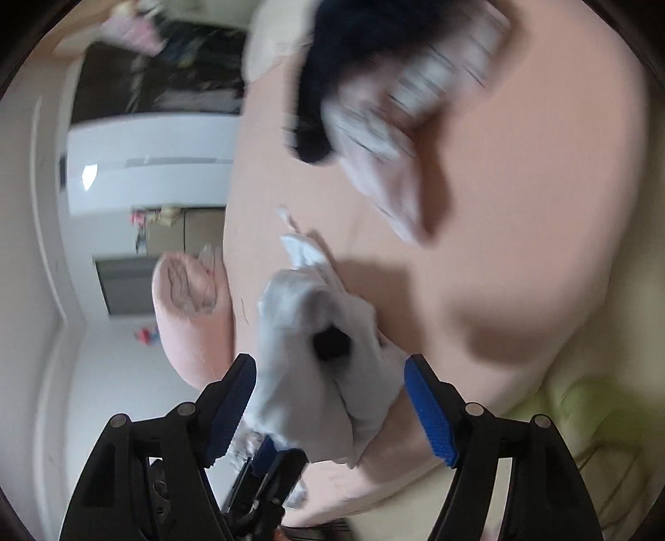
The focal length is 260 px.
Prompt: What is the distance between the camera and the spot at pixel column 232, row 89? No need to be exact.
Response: Roughly 159 centimetres from the viewpoint.

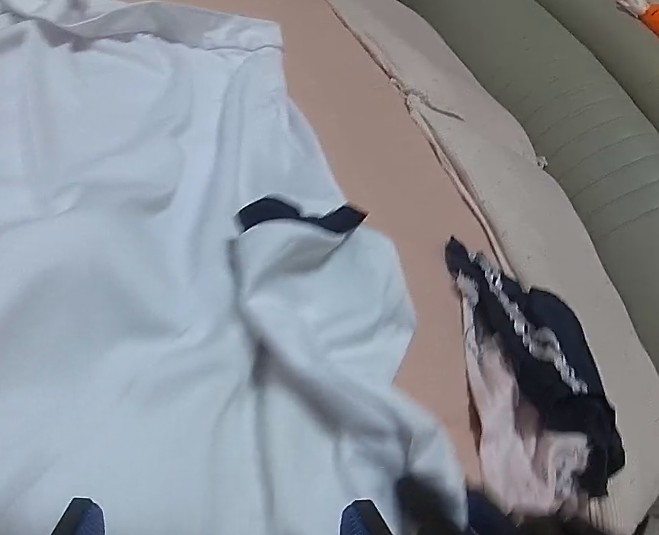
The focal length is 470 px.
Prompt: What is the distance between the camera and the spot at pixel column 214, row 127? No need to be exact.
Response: Roughly 29 centimetres from the viewpoint.

